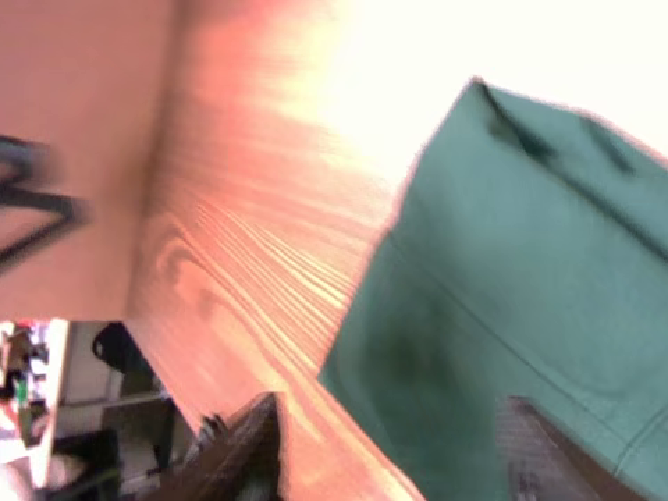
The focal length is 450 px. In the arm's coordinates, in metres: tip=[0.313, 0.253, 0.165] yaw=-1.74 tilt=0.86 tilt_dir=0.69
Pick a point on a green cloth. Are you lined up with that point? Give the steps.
Green cloth: at (571, 287)
Where the gripper would land, going straight down: (629, 345)
Error right in the picture ≈ -0.028 m
Error up in the picture ≈ 0.029 m
Picture right, in the arm's axes = (cos(yaw), sin(yaw)) = (cos(-1.74), sin(-1.74)) = (-0.168, -0.986)
Picture up, in the arm's axes = (-sin(yaw), cos(yaw)) = (0.986, -0.168)
Move = error right × picture right + error up × picture up = -0.028 × (-0.168, -0.986) + 0.029 × (0.986, -0.168) = (0.033, 0.023) m
Goal = tip + move = (0.313, 0.253) + (0.033, 0.023) = (0.346, 0.276) m
Length of the move = √(0.033² + 0.023²) = 0.040 m
Lined up (within 0.02 m)? 0.040 ≥ 0.02, so no
